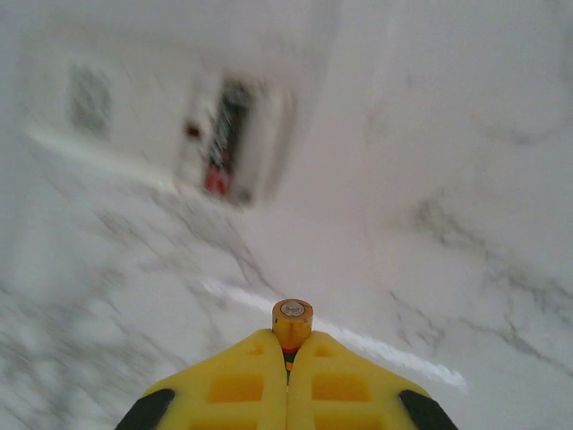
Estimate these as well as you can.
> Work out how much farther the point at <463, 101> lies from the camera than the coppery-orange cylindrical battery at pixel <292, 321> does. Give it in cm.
3.7 cm
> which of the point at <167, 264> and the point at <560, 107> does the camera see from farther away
The point at <167, 264>
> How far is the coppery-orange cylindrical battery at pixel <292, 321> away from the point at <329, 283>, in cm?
6.5 cm
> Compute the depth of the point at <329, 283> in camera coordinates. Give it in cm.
14.9 cm
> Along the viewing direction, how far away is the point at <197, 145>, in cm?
13.9 cm
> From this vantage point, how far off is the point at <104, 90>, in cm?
14.4 cm
